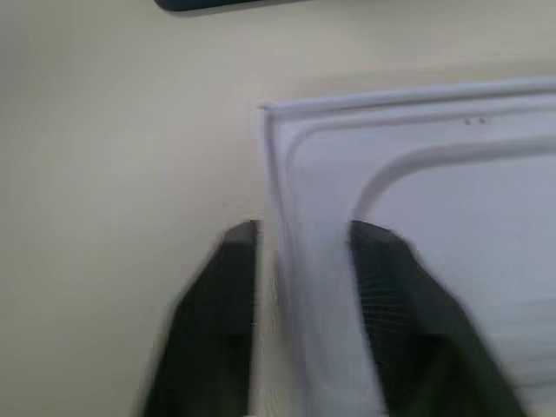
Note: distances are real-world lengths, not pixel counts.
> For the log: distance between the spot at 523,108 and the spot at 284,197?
~9.0 centimeters
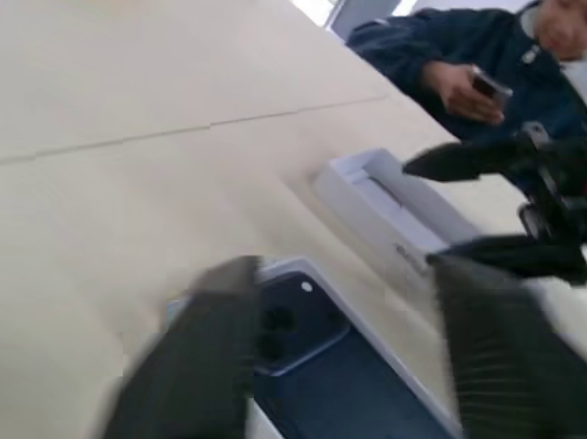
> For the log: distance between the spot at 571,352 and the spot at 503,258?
~23.9 centimeters
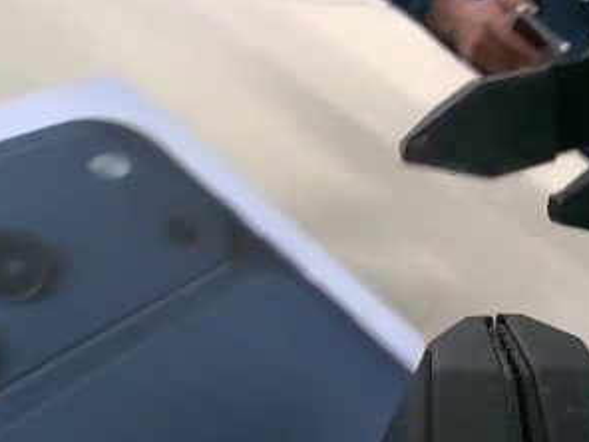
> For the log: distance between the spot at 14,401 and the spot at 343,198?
~16.8 centimeters
